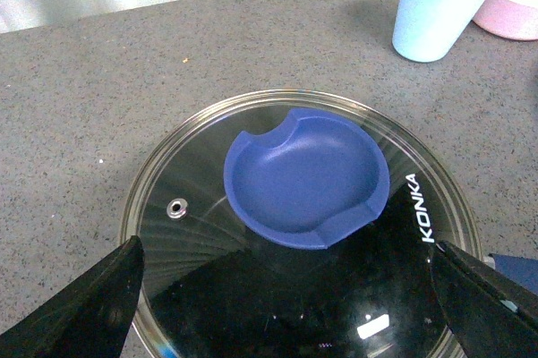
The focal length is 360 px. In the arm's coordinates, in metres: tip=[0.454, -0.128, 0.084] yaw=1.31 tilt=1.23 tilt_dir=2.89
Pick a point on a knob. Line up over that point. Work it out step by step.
Knob: at (305, 175)
Where the gripper would land: (272, 326)
Error right in the image ≈ 0.012 m
Error up in the image ≈ 0.039 m
Image right, in the arm's axes = (cos(yaw), sin(yaw)) = (cos(1.31), sin(1.31)) = (0.258, 0.966)
Image up, in the arm's axes = (-sin(yaw), cos(yaw)) = (-0.966, 0.258)
Move = error right × image right + error up × image up = 0.012 × (0.258, 0.966) + 0.039 × (-0.966, 0.258) = (-0.035, 0.022) m
New position = tip + move = (0.454, -0.128) + (-0.035, 0.022) = (0.419, -0.106) m
Length of the move = √((-0.035)² + 0.022²) = 0.041 m
Lined up already (within 0.02 m)? 0.041 ≥ 0.02, so no
